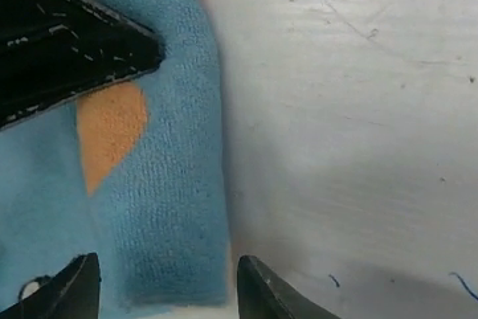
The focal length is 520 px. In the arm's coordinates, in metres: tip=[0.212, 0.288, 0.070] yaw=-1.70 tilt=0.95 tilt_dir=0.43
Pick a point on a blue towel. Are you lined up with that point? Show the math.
Blue towel: pixel (113, 174)
Going straight down, the gripper lands at: (263, 237)
Offset right in the image ≈ -0.039 m
Offset up in the image ≈ 0.025 m
Image right, in the arm's axes = (cos(yaw), sin(yaw)) = (cos(-1.70), sin(-1.70)) = (-0.129, -0.992)
Image up, in the arm's axes = (-sin(yaw), cos(yaw)) = (0.992, -0.129)
Move = offset right × image right + offset up × image up = -0.039 × (-0.129, -0.992) + 0.025 × (0.992, -0.129) = (0.030, 0.035) m
Goal = tip + move = (0.212, 0.288) + (0.030, 0.035) = (0.242, 0.323) m
Distance to move = √(0.030² + 0.035²) = 0.046 m
Lined up (within 0.02 m)? 0.046 ≥ 0.02, so no
